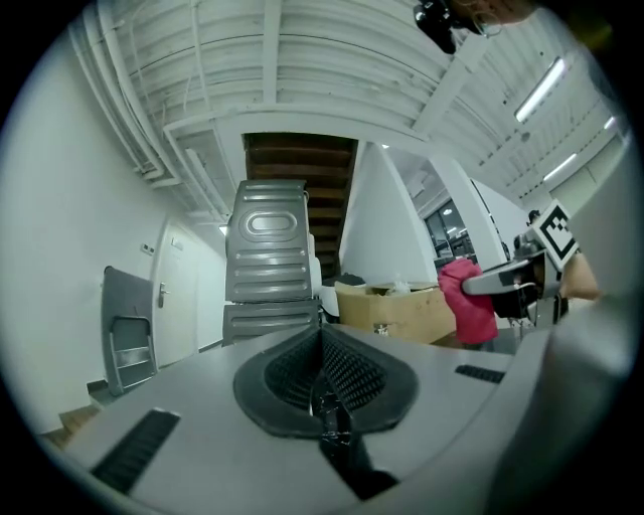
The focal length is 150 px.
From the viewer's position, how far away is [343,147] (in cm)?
157.4

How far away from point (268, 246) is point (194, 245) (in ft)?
8.01

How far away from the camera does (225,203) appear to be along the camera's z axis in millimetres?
2059

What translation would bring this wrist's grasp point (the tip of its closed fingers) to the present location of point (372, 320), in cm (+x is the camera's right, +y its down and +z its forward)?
(22.5, 24.8, 49.2)

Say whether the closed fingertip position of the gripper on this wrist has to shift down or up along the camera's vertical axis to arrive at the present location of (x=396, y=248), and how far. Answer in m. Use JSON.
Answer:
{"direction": "up", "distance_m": 0.072}

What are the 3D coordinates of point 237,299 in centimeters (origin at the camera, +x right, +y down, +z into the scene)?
(-42.2, 25.2, 71.4)

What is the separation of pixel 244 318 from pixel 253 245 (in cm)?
39.8

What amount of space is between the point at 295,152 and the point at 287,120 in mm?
394

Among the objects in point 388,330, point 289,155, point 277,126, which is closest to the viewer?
point 388,330

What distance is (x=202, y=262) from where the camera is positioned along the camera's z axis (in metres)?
2.53

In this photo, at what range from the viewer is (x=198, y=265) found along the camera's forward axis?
2.38 meters

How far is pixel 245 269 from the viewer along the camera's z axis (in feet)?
2.54

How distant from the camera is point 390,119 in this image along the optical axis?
1.30 meters

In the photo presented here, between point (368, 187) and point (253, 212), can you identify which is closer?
point (253, 212)

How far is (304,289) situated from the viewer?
2.632 feet

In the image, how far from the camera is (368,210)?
1692 mm

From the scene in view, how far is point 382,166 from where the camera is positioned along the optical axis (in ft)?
4.38

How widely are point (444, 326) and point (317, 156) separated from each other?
6.169 feet

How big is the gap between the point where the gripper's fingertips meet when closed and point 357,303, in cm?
67.0

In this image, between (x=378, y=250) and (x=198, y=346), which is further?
(x=198, y=346)

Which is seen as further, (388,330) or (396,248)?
(396,248)

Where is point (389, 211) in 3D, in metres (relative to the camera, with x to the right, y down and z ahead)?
(0.660, -0.367, 1.311)

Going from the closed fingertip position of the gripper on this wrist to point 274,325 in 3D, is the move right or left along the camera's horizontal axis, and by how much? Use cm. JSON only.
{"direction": "left", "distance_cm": 23.6}

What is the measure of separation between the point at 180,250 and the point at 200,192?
1.02 m

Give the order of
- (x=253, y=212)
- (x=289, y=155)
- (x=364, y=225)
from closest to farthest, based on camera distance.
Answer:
(x=253, y=212) → (x=289, y=155) → (x=364, y=225)

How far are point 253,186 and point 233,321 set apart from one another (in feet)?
2.82

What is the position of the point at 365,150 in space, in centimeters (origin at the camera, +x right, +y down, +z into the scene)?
(57.1, -123.3, 160.8)
